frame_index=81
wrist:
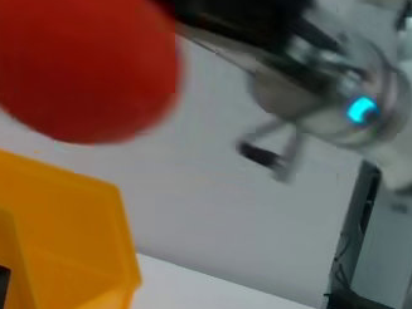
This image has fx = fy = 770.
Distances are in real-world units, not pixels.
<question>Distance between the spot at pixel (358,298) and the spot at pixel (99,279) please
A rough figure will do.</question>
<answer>2.1 m or so.</answer>
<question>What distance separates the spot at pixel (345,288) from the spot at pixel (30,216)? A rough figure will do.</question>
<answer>~2.1 m</answer>
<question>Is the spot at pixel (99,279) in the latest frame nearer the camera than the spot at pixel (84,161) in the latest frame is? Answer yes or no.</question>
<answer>yes</answer>
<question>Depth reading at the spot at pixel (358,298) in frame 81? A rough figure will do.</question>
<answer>It's about 2.5 m away.</answer>
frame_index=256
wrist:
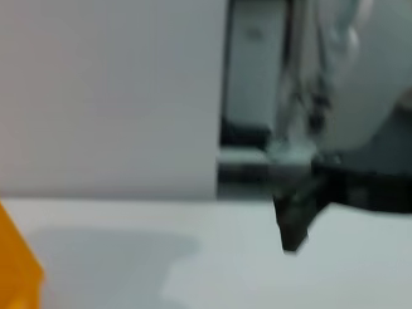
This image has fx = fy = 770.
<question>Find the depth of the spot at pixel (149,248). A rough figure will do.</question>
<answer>Its depth is about 0.7 m.</answer>
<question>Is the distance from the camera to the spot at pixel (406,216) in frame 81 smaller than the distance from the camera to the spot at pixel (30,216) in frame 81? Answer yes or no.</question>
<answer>no</answer>
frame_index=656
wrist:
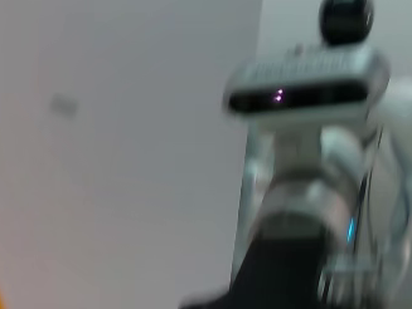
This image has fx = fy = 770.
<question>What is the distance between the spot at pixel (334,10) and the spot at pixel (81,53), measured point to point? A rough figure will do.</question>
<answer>Estimated: 1.4 m.</answer>
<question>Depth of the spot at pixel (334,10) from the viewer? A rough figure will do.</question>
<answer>It's 2.1 m away.</answer>
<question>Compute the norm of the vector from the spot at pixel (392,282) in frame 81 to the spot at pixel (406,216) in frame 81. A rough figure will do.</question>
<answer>~0.2 m</answer>
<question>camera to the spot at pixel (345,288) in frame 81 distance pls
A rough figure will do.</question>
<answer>Maybe 2.5 m.</answer>
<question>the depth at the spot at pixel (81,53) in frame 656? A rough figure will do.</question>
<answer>Its depth is about 0.8 m.</answer>
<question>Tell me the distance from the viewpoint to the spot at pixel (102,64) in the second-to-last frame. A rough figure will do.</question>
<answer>0.7 m, roughly.</answer>
